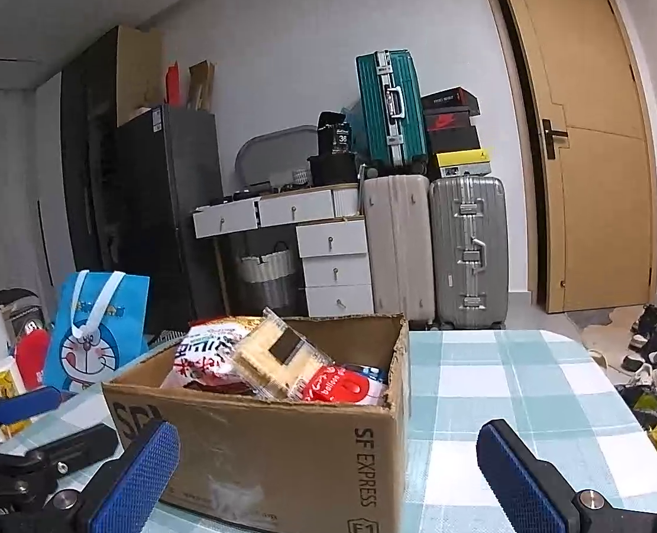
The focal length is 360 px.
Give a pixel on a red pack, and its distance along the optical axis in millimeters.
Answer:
(341,386), 229 millimeters

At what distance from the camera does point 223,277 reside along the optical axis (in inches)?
92.33

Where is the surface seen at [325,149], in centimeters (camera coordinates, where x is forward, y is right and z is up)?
(200.1, -1.6, 66.7)

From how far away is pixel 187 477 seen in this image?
206mm

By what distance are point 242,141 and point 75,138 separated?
149.4 cm

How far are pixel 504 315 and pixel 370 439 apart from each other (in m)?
1.800

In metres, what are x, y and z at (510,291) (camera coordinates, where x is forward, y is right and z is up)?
(2.215, 1.213, -0.133)

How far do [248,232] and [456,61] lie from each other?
1.803 meters

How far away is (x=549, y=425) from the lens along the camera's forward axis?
0.276 metres

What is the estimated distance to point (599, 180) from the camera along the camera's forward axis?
1.924 m

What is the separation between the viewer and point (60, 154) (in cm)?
249.9

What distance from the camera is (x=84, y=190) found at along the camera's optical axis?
7.995 feet

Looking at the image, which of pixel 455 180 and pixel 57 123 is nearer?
pixel 455 180

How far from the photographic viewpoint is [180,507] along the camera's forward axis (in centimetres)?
22.4

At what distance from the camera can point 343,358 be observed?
332 millimetres

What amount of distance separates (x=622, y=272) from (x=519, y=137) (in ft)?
3.897

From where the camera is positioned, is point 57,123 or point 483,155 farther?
point 57,123
